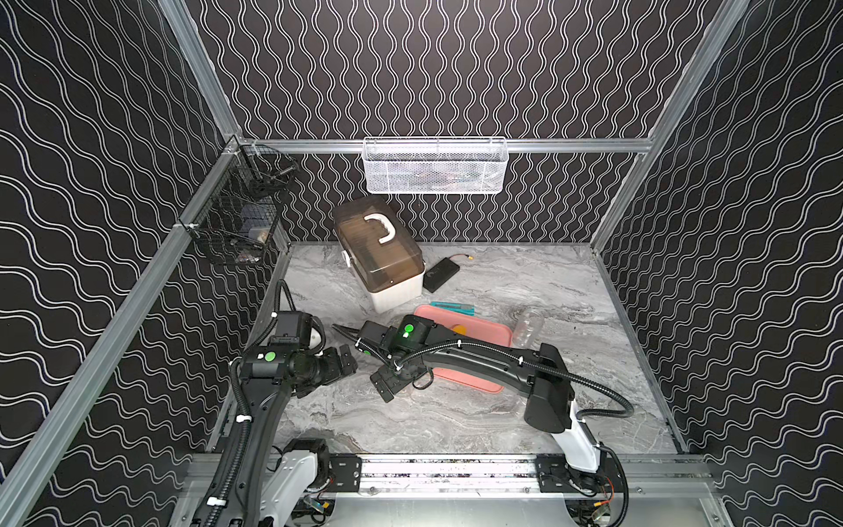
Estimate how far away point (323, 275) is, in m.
1.142
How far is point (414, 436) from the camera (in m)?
0.818
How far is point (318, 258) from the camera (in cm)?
118.9
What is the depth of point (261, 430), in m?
0.449
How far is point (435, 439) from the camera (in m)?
0.812
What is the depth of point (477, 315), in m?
1.034
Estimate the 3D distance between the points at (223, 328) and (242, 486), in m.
0.610
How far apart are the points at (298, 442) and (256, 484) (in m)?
0.266
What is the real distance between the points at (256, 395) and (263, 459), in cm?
8.5
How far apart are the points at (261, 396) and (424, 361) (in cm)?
24.4
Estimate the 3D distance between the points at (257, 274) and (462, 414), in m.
0.784
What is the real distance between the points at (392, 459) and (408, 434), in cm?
6.6
